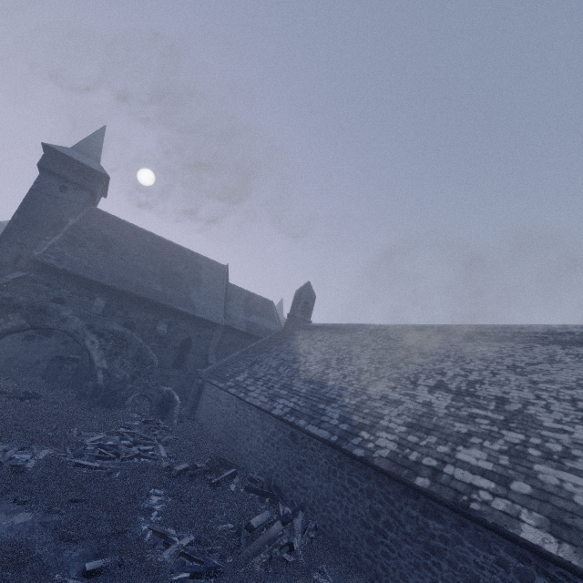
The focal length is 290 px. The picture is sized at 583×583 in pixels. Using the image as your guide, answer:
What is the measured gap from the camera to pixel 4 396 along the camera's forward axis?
41.1 ft

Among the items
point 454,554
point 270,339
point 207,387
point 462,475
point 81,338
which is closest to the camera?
point 454,554

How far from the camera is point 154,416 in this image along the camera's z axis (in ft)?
53.3

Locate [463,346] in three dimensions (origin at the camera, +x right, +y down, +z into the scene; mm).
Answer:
(7446, 2390, 12641)

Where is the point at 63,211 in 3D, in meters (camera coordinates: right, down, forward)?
(-16.81, -5.87, 21.47)

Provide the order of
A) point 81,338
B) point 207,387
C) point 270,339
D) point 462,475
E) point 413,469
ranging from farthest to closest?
1. point 270,339
2. point 207,387
3. point 81,338
4. point 413,469
5. point 462,475

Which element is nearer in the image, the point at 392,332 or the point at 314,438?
the point at 314,438

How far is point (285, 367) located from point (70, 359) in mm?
13069

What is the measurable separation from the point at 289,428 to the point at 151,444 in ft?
20.9

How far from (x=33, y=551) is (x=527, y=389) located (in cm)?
1254

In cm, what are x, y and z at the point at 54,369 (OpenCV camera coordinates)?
(-1496, 491, 1838)

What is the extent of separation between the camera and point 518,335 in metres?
12.0

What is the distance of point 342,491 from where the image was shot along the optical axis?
876cm

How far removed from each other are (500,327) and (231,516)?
502 inches

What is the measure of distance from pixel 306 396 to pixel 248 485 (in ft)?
13.3

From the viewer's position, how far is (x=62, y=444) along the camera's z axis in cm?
1016

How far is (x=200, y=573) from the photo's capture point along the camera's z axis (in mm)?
6105

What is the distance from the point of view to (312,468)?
10.0 meters

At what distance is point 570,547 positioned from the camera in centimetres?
492

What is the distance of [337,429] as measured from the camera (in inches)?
397

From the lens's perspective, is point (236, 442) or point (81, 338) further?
point (81, 338)

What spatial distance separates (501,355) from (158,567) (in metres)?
12.2

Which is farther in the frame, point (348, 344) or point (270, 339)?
point (270, 339)
